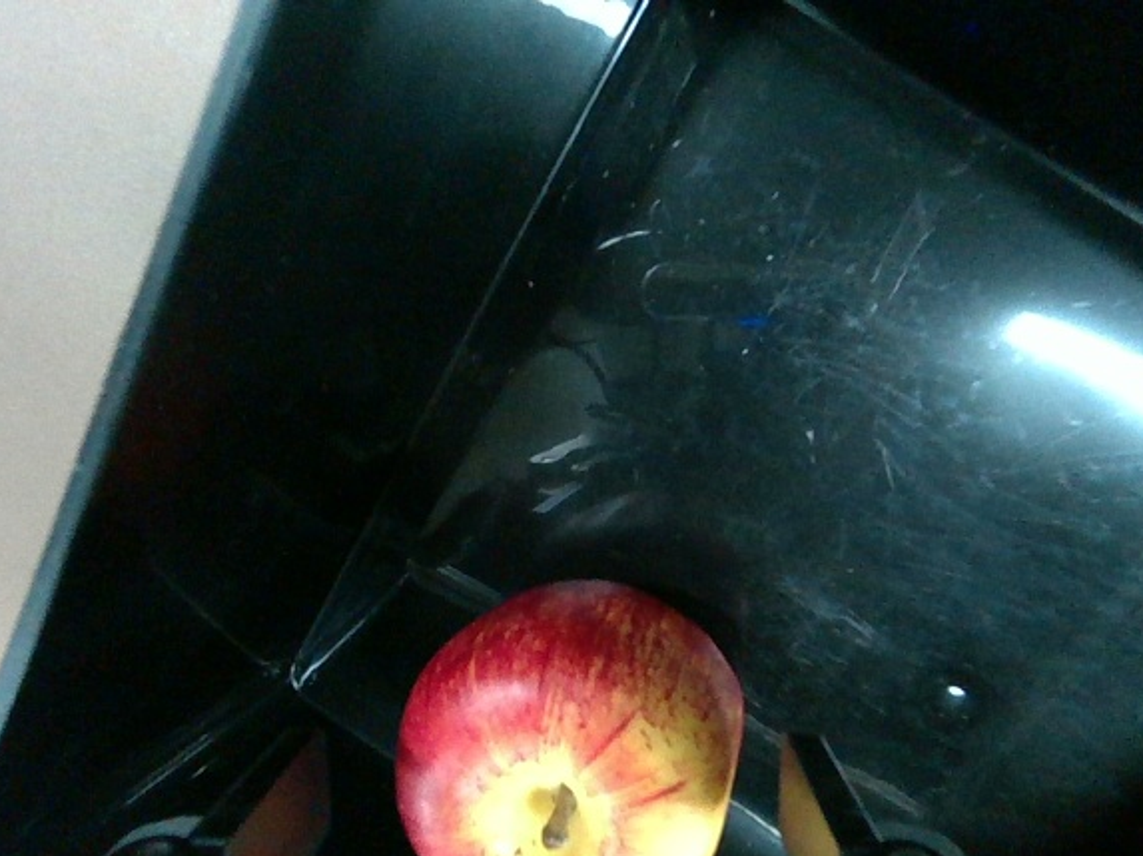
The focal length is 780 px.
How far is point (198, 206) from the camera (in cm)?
9.2
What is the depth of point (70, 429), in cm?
22.7
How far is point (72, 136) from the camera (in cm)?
20.5
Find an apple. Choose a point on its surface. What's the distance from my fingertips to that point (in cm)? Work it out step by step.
Where the fingertips would meet: at (554, 779), depth ≈ 16.4 cm
Apple: at (567, 743), depth ≈ 14.0 cm
Forward = object depth − fingertip depth = 14.0 − 16.4 = -2.4 cm
Right of the fingertips ≈ 0.4 cm
Down from the fingertips ≈ -1.6 cm
Total distance = √(forward² + right² + down²) = √((-2.4)² + 0.4² + (-1.6)²) = 2.9 cm
